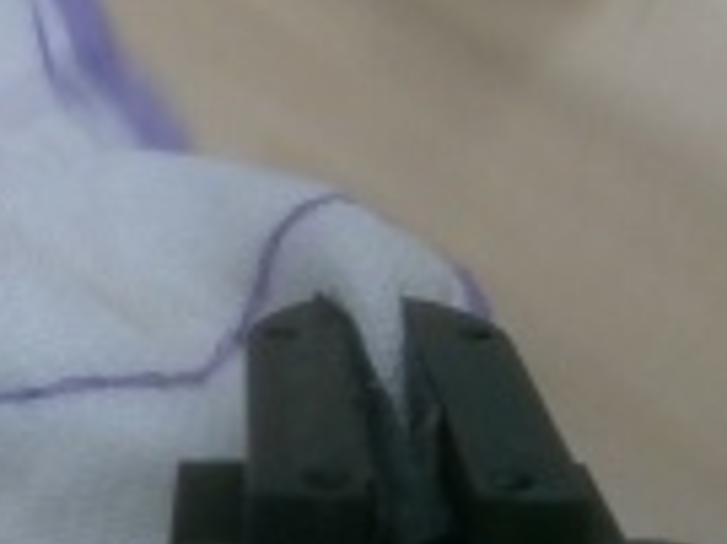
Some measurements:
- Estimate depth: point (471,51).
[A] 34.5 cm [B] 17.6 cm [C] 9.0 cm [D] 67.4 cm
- [B] 17.6 cm
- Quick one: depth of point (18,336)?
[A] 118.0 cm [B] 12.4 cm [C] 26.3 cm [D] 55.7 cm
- [B] 12.4 cm
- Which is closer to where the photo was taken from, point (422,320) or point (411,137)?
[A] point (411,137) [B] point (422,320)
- [B] point (422,320)
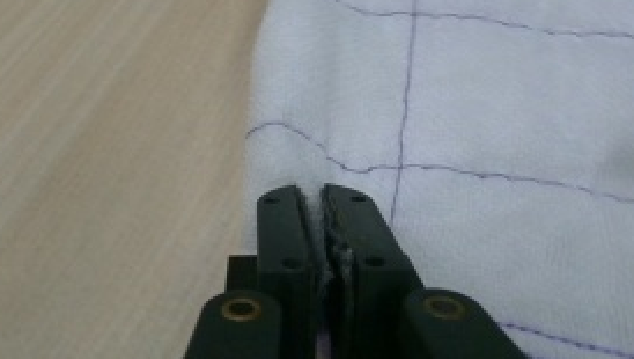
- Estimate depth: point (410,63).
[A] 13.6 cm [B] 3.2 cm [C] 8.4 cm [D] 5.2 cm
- [A] 13.6 cm
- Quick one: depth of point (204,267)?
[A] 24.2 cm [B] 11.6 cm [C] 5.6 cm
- [B] 11.6 cm
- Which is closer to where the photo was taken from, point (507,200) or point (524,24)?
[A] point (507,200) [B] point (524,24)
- [A] point (507,200)
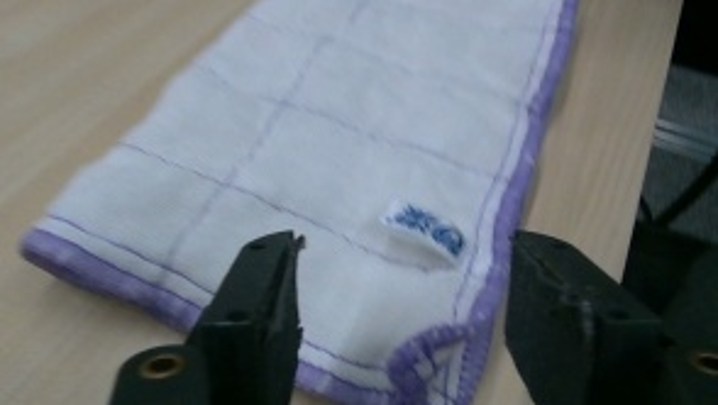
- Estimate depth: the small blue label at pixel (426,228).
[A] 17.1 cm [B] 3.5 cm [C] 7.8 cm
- [A] 17.1 cm
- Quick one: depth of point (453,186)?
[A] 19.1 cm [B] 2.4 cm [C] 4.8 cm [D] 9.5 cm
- [A] 19.1 cm
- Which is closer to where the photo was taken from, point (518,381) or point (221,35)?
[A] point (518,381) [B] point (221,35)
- [A] point (518,381)
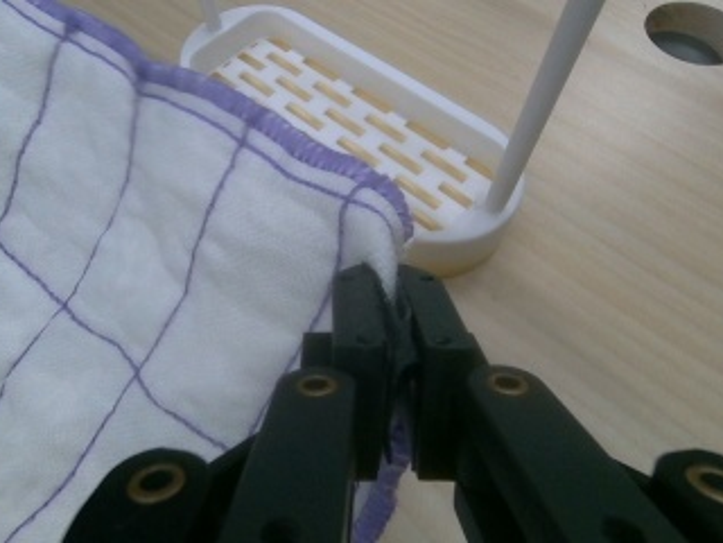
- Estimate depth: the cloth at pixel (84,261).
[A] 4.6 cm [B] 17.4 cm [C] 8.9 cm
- [B] 17.4 cm
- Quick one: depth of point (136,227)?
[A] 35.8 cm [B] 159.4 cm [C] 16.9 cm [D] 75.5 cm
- [C] 16.9 cm
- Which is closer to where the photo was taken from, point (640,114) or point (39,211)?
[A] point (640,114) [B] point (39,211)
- [B] point (39,211)
